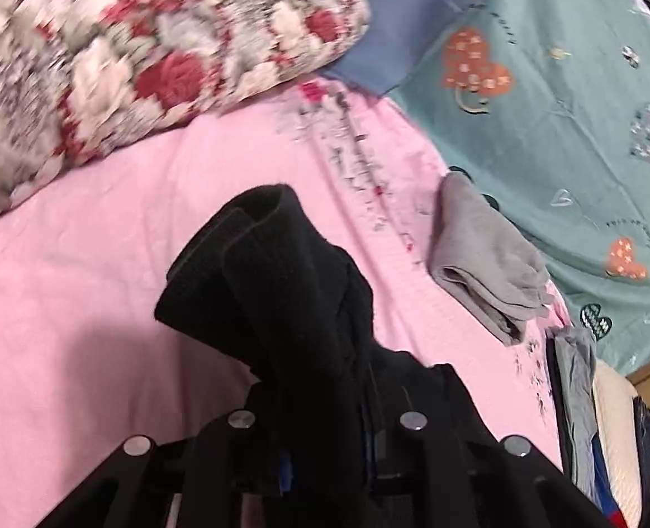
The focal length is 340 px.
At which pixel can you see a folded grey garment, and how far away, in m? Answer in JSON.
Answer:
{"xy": [486, 259], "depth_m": 0.461}

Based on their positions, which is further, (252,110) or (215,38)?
(252,110)

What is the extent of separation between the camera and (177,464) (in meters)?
0.065

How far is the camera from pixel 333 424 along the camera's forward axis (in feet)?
0.275

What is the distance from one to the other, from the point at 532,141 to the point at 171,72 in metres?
0.665

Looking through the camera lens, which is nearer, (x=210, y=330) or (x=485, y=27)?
(x=210, y=330)

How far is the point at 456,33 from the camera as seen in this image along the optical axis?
52.7 cm

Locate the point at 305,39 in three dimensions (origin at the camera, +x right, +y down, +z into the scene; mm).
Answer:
(-25, -303, 393)

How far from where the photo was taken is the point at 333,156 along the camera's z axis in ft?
1.481

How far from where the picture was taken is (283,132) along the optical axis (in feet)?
1.352

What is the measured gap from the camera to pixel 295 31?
371 millimetres

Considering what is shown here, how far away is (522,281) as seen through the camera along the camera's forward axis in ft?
1.602

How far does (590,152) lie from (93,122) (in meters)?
0.822

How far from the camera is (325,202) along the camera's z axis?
395 millimetres

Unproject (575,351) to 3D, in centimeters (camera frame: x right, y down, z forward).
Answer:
(55.0, 18.9, 58.8)

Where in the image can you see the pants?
[291, 293]

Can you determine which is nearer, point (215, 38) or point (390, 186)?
point (215, 38)

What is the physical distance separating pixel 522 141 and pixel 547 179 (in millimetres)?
103

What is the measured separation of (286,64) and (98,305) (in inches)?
14.22

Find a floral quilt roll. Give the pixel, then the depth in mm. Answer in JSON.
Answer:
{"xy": [73, 52], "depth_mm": 145}

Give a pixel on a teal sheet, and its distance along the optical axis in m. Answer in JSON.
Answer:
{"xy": [575, 79], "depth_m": 0.472}
